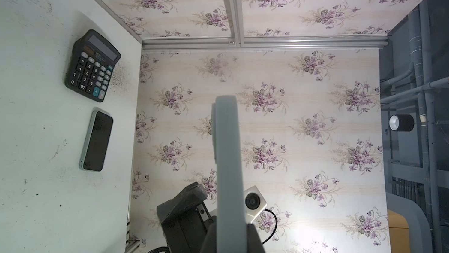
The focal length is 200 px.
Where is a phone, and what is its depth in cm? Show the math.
Pixel: (93, 154)
Endpoints: (86, 138), (108, 143)
Apparent span = √((108 − 86)² + (143 − 138)²) = 23 px
Actual span ≈ 6.2 cm
Depth = focal length × actual span ÷ apparent span = 200 × 6.2 ÷ 23 = 53.9 cm
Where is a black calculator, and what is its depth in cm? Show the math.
Pixel: (95, 58)
Endpoints: (80, 93), (102, 36)
Apparent span = √((102 − 80)² + (93 − 36)²) = 61 px
Actual span ≈ 14.7 cm
Depth = focal length × actual span ÷ apparent span = 200 × 14.7 ÷ 61 = 48.2 cm
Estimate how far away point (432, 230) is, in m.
1.93
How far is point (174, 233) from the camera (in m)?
0.26
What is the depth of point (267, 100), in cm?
81.4
